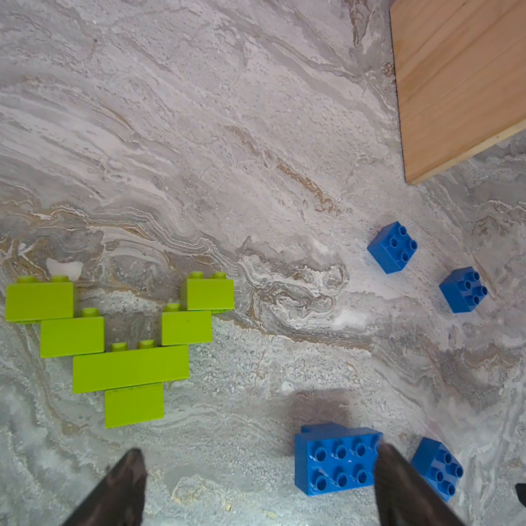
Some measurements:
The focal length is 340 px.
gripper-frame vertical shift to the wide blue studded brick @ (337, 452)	12.0 cm down
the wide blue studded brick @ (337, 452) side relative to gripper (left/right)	Right
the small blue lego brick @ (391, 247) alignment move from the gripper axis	11.5 cm right / 3.1 cm down
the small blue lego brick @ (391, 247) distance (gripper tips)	24.6 cm
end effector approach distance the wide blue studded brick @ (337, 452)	9.1 cm
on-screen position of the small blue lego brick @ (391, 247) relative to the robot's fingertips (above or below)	Above
